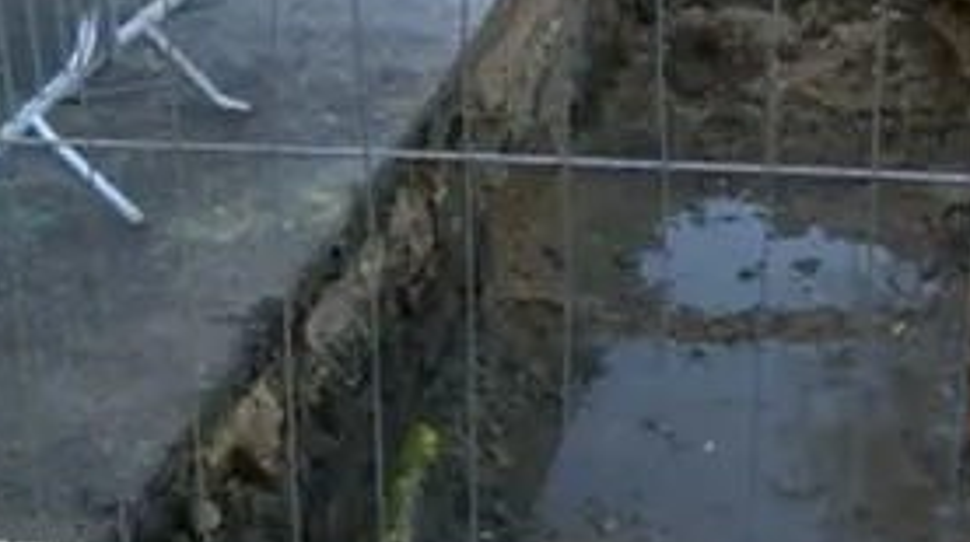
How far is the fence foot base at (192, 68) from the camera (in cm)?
473.0
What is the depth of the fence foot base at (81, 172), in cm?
421.1
